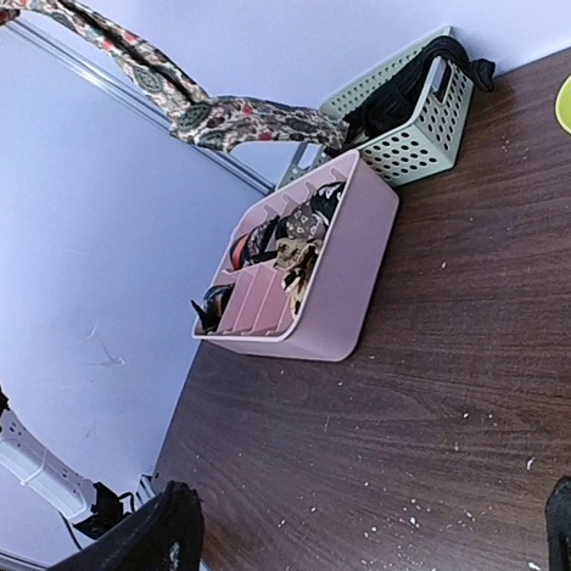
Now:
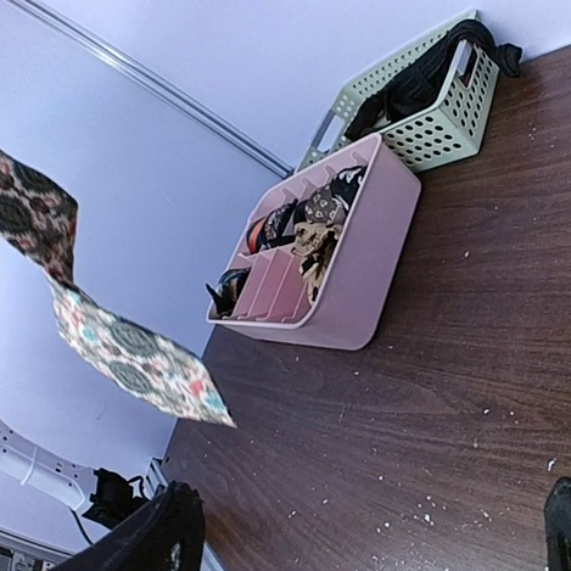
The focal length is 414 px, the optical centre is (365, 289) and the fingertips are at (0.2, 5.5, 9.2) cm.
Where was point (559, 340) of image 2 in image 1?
[534, 344]
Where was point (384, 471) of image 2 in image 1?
[369, 477]
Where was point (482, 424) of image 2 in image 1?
[462, 427]
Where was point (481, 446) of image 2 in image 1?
[462, 449]
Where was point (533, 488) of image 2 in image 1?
[514, 487]
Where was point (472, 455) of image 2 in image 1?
[454, 458]
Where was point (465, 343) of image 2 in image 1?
[444, 351]
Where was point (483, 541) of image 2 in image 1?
[468, 540]
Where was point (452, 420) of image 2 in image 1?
[433, 425]
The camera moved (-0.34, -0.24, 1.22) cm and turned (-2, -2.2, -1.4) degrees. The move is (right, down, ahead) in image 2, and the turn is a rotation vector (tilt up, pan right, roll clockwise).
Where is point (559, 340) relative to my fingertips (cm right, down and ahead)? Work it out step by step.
Same point in image 1: (534, 344)
Lens distortion: too large to triangulate
Depth ≈ 26.5 cm
Right of the camera ≈ 13.5 cm
Down from the camera ≈ 3.5 cm
From the fingertips = (right, down, depth) − fingertips = (13.5, 3.5, 26.5) − (0.2, 5.5, 9.2) = (13.3, -2.0, 17.3) cm
Between the fingers? no
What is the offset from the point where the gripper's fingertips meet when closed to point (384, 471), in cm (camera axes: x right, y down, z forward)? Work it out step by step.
Same point in image 1: (369, 477)
Lens distortion: too large to triangulate
Depth ≈ 32.3 cm
Right of the camera ≈ 1.6 cm
Down from the camera ≈ 15.2 cm
From the fingertips = (right, down, depth) − fingertips = (1.6, 15.2, 32.3) − (0.2, 5.5, 9.2) = (1.4, 9.7, 23.1) cm
Between the fingers? no
